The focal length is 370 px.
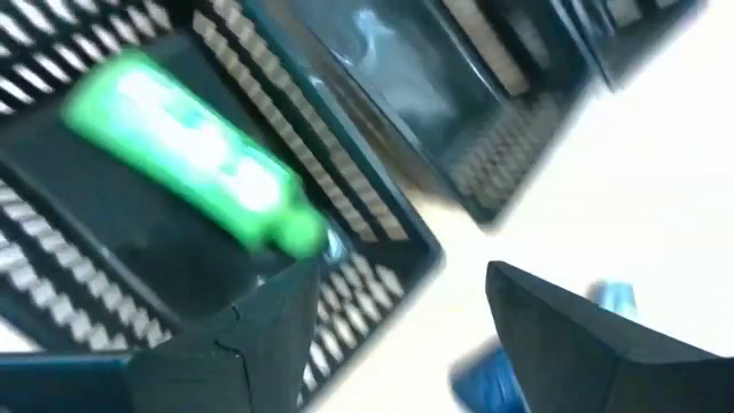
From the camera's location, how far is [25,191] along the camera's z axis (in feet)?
0.436

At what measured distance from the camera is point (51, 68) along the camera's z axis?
0.126 m

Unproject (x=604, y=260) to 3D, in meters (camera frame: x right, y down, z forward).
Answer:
(0.174, 0.038, 0.272)

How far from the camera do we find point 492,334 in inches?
8.99

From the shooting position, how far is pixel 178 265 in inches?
6.20

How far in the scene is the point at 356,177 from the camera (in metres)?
0.151

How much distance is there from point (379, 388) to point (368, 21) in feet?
0.633

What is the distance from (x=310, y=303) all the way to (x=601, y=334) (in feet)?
0.208

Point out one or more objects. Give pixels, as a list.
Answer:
- mesh bin (379, 207)

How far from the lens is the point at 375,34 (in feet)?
0.635

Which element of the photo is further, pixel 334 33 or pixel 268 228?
pixel 334 33

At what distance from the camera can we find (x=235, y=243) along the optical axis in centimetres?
16.7

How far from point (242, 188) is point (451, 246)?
125 mm

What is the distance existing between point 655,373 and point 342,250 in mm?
134

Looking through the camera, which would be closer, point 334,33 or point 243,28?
point 243,28

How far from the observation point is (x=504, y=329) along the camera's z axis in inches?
3.77

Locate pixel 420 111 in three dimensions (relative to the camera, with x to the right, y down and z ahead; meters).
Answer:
(0.028, -0.054, 0.204)

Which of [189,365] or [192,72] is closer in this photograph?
[189,365]
